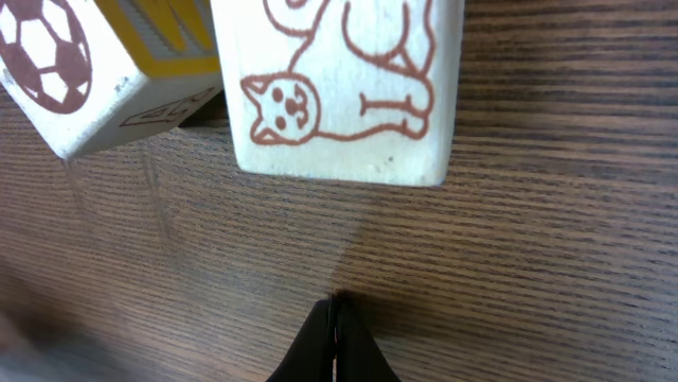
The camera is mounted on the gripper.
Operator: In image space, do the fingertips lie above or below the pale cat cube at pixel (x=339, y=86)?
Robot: below
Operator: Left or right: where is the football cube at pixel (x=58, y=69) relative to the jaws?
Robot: left
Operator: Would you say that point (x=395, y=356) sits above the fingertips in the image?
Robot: no
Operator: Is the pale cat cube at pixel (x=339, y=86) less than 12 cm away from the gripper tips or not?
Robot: yes
